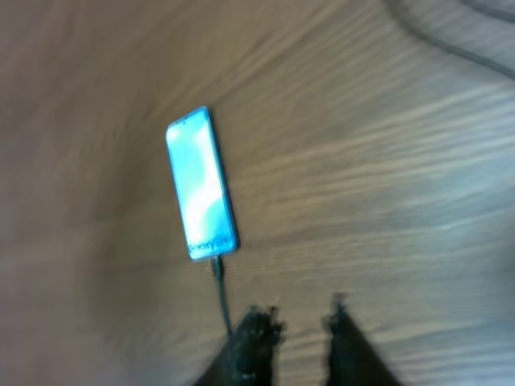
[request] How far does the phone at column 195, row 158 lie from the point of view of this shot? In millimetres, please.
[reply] 402 mm
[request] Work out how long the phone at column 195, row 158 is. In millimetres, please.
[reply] 161 mm
